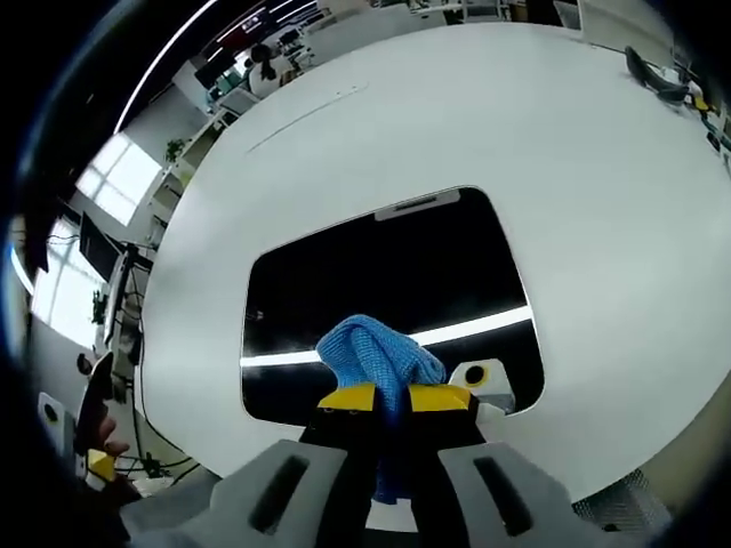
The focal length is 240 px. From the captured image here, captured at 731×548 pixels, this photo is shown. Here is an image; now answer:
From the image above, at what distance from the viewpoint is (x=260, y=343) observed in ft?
0.594

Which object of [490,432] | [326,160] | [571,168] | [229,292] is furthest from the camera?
[326,160]

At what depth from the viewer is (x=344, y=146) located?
0.256 metres

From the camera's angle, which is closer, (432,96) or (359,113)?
(432,96)

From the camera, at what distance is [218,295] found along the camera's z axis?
239mm

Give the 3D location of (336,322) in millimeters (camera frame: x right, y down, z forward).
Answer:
(-29, 31, 162)

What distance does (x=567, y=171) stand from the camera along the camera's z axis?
14.1 cm

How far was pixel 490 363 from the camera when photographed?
11.4cm

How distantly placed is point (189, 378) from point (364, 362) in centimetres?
27.1

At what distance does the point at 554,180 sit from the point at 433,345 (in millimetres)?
162

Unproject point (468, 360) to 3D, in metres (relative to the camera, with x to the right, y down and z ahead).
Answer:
(0.050, 0.045, 0.121)

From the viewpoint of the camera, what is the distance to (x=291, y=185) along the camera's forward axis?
10.30 inches

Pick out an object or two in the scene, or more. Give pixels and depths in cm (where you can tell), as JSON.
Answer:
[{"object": "dark rectangular mirror", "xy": [383, 297]}, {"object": "blue cleaning cloth", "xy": [377, 354], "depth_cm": 10.5}]

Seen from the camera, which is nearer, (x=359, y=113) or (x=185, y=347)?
(x=185, y=347)

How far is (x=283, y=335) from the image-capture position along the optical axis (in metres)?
0.175

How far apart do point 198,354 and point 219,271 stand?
0.109m

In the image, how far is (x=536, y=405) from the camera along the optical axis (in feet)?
0.324

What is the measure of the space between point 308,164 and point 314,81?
0.472m
